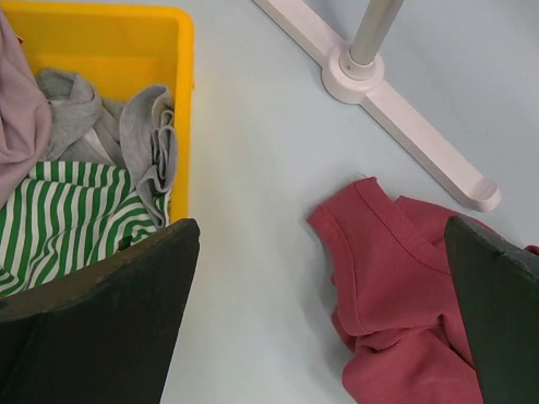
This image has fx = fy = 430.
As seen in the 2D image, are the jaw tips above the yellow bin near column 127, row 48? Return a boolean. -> False.
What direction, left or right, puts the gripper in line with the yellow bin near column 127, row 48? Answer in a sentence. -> The answer is left.
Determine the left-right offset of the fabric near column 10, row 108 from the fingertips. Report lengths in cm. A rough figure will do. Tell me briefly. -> Should be 22 cm to the left.
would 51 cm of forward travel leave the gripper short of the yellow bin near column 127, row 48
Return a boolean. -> False
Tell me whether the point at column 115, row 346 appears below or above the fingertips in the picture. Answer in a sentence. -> The point at column 115, row 346 appears below the fingertips in the picture.
